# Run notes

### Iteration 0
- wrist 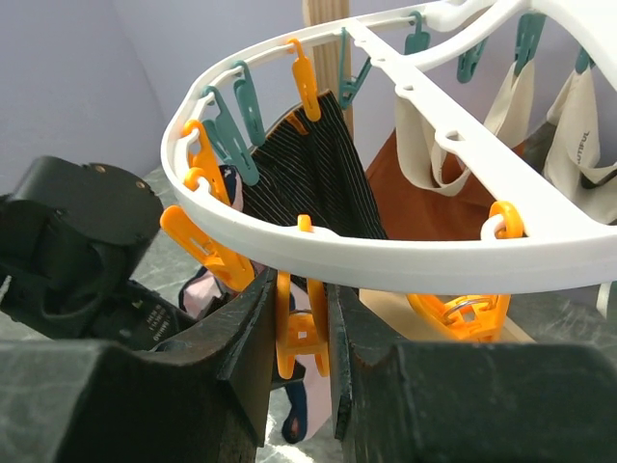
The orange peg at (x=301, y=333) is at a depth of 13.5cm.
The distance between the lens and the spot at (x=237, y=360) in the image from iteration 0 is 7.2cm.

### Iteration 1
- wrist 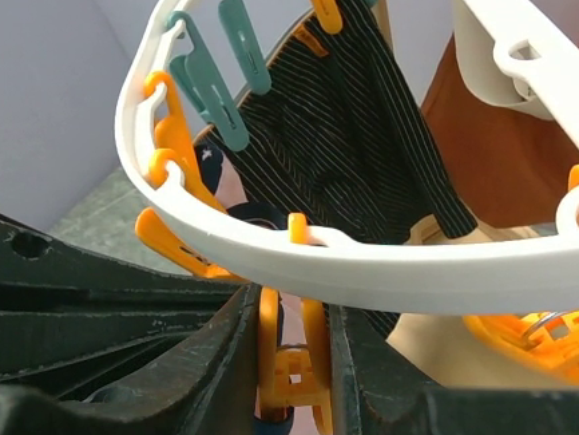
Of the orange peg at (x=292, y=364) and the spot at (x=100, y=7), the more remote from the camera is the spot at (x=100, y=7).
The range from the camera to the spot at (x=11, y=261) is 14.4cm.
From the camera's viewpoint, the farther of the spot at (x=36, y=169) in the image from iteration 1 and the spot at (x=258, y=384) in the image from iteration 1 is the spot at (x=36, y=169) in the image from iteration 1.
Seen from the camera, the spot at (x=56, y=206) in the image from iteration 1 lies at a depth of 94.2cm.
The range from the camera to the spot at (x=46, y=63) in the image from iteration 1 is 86.8cm.
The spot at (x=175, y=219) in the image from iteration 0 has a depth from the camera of 16.8cm.
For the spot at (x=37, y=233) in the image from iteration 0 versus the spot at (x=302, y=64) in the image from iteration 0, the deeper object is the spot at (x=302, y=64) in the image from iteration 0.
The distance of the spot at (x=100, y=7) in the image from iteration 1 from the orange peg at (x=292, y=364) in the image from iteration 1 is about 92.6cm.
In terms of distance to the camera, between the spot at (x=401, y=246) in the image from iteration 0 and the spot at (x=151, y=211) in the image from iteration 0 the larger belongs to the spot at (x=151, y=211) in the image from iteration 0.
